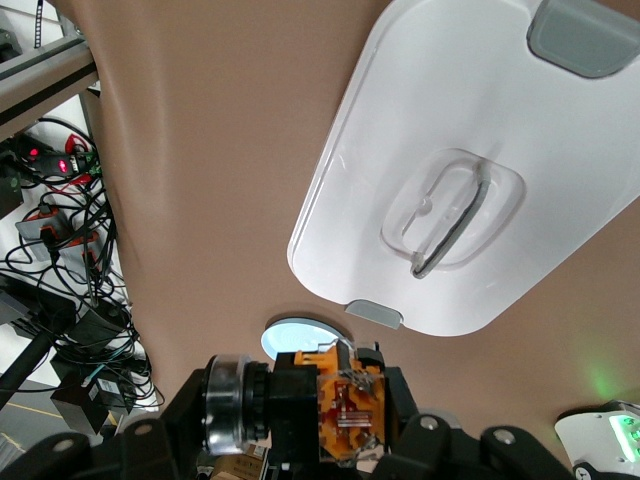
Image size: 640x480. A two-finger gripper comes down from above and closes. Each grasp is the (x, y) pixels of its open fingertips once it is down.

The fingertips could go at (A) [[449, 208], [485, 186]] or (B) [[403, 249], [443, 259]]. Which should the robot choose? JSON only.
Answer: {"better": "B", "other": "too_narrow"}

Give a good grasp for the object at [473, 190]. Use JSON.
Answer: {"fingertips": [[417, 209], [476, 232]]}

